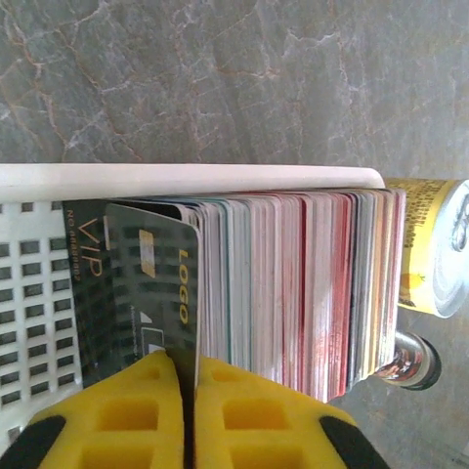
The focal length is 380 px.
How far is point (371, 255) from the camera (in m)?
0.16
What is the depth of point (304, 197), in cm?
12.6
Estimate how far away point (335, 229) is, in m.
0.14
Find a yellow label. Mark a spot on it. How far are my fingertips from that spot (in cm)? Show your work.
Where the fingertips would meet: at (193, 374), depth ≈ 9.3 cm
Yellow label: at (427, 194), depth ≈ 19.1 cm
Forward = object depth − fingertip depth = 19.1 − 9.3 = 9.8 cm
Right of the fingertips ≈ 11.8 cm
Down from the fingertips ≈ -5.4 cm
Distance = √(forward² + right² + down²) = √(9.8² + 11.8² + (-5.4)²) = 16.3 cm
